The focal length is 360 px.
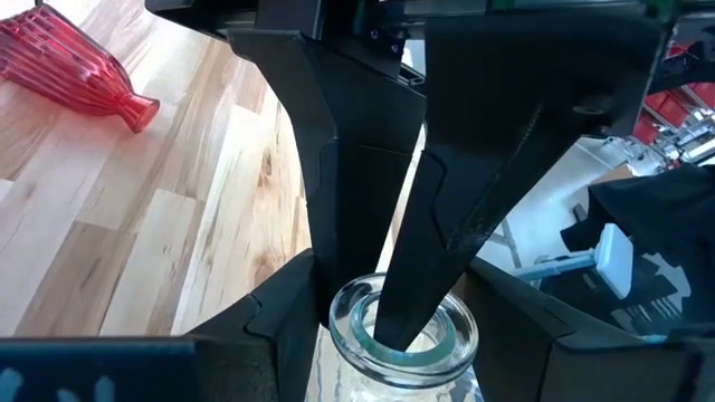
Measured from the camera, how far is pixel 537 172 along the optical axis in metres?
0.063

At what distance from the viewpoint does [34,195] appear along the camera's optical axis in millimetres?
266

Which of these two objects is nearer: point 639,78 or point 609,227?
point 639,78

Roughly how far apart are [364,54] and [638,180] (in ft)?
4.470

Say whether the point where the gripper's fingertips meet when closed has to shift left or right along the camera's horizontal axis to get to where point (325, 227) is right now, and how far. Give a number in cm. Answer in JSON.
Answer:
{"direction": "left", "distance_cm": 1.8}

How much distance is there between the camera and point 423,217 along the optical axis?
0.071 meters

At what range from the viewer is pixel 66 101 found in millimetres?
304

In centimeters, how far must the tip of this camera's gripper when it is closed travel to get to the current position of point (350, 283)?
2.0

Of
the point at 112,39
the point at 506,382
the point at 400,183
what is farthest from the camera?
the point at 112,39

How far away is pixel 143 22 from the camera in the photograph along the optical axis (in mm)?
405

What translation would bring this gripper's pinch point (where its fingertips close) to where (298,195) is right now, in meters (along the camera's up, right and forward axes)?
(0.028, -0.078, 0.294)

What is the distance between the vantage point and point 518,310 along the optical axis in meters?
0.069

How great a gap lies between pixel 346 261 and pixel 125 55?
1.325ft

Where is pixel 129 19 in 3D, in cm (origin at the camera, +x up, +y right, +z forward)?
(20.5, -25.5, 39.6)

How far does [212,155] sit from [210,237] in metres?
0.092

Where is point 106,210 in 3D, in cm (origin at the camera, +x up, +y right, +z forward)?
(-0.5, -20.3, 28.8)

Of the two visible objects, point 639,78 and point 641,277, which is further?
point 641,277

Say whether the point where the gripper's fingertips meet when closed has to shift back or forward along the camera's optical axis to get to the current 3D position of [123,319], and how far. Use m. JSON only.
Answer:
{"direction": "forward", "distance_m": 0.149}

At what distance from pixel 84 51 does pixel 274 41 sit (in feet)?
1.043

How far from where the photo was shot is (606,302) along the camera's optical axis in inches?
44.60

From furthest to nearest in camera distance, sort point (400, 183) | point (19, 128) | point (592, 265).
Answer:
1. point (592, 265)
2. point (19, 128)
3. point (400, 183)

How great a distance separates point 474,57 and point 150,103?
34.6 cm

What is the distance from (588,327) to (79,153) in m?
0.367

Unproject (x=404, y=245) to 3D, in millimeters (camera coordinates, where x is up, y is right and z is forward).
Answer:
(-9, 9, 76)

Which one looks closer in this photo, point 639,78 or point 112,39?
point 639,78

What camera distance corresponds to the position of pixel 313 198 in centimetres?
9.0

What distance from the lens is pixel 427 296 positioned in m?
0.075
